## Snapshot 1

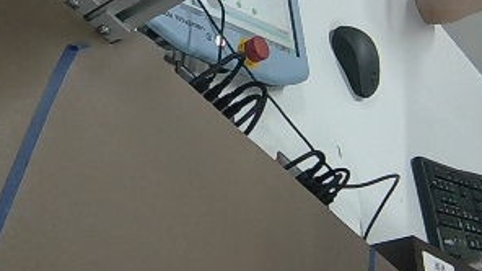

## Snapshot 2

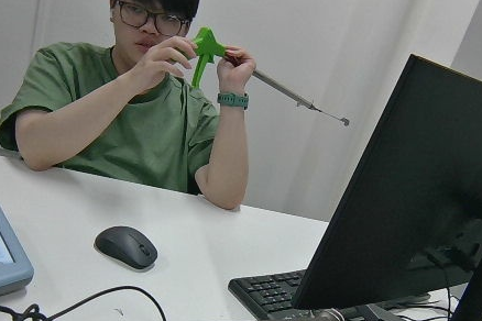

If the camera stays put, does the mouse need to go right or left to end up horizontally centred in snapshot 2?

right

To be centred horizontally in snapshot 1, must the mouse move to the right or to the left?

left

